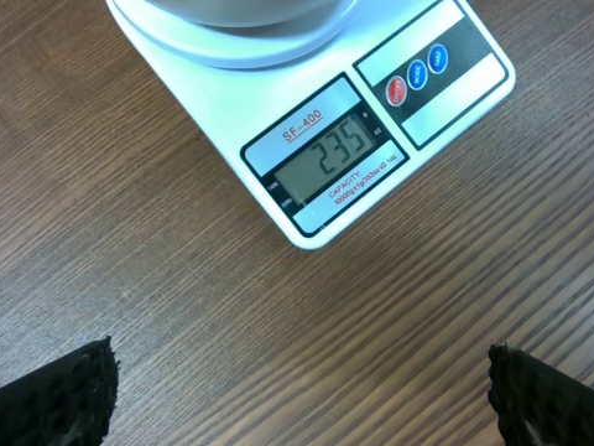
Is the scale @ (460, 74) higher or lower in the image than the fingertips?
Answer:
The scale @ (460, 74) is higher in the image.
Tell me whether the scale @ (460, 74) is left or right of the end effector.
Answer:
Right, no doubt.
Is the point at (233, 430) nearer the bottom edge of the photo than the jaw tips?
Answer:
Yes.
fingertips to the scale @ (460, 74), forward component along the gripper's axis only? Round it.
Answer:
15 cm along the approach axis.
